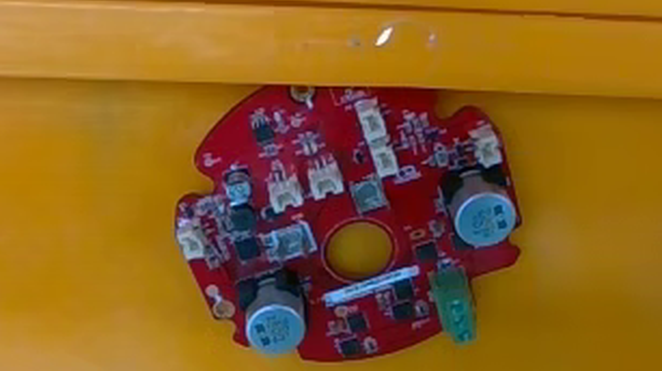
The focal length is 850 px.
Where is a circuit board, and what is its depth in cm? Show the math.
Position in the image: (281, 180)
Edges: (175, 221), (512, 227)
Size in pixels = √((512 − 175)² + (227 − 221)²) = 337 px
Physical size ≈ 8.9 cm
Distance from the camera = focal length × physical size / size in pixels = 850 × 8.9 / 337 = 22.4 cm
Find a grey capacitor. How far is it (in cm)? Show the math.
Position in the image: (479, 212)
Edges: (464, 242), (500, 185)
Size in pixels = √((500 − 464)² + (242 − 185)²) = 67 px
Physical size ≈ 1.7 cm
Distance from the camera = focal length × physical size / size in pixels = 850 × 1.7 / 67 = 21.6 cm
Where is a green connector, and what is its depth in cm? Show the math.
Position in the image: (451, 294)
Edges: (446, 271), (462, 342)
Size in pixels = √((462 − 446)² + (342 − 271)²) = 73 px
Physical size ≈ 2.0 cm
Distance from the camera = focal length × physical size / size in pixels = 850 × 2.0 / 73 = 23.3 cm
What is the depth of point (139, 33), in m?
0.160
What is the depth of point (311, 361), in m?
0.254
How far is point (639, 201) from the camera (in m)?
0.246
